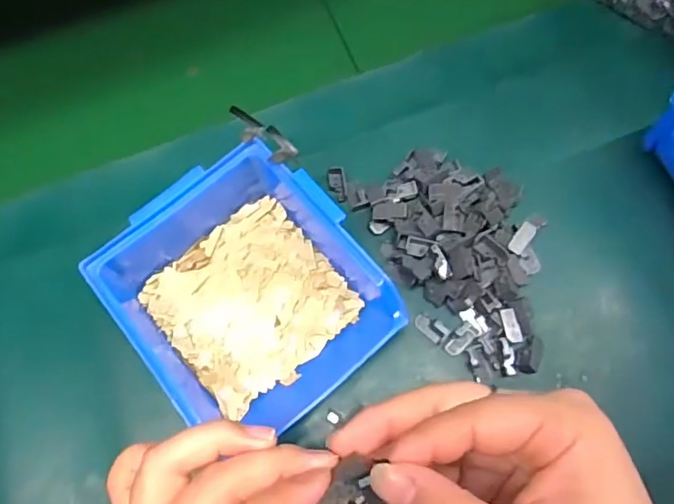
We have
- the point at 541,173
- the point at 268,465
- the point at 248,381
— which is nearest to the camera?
the point at 268,465

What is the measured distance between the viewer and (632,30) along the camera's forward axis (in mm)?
403

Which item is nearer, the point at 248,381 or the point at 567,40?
the point at 248,381

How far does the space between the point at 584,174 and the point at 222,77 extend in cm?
27.2

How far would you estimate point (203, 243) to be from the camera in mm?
350

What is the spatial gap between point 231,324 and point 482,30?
26.5 cm

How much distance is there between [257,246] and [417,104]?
5.92 inches

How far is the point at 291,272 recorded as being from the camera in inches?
13.39

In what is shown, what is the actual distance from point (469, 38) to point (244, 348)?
261mm

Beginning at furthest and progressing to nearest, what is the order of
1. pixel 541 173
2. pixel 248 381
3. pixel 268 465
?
pixel 541 173
pixel 248 381
pixel 268 465

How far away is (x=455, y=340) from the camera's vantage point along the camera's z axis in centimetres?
33.4

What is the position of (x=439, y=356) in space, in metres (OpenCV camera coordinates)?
(0.062, 0.064, 0.335)

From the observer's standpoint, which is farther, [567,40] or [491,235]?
[567,40]

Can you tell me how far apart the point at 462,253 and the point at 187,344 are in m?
0.174

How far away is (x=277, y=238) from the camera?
34.9cm

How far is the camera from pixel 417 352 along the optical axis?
33.8 centimetres

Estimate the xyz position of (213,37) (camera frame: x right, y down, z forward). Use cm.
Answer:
(-9.7, -16.9, 43.6)

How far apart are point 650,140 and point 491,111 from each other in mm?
104

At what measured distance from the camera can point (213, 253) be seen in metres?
0.346

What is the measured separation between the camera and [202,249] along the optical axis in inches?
13.68

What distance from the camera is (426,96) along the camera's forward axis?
387mm

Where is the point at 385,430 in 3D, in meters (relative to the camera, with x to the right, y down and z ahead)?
(0.018, 0.067, 0.207)

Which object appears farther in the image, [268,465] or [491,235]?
[491,235]
